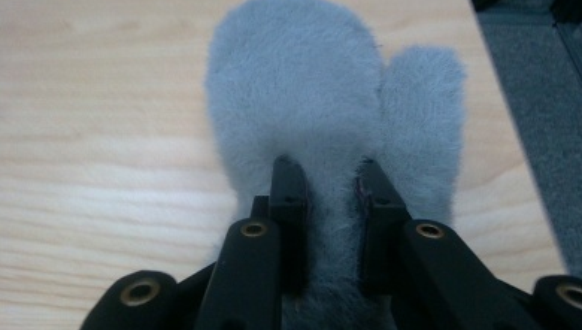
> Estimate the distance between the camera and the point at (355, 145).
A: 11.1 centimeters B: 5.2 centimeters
A
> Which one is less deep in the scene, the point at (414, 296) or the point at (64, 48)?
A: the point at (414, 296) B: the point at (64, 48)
A
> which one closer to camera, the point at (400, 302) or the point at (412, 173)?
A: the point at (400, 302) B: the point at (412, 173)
A
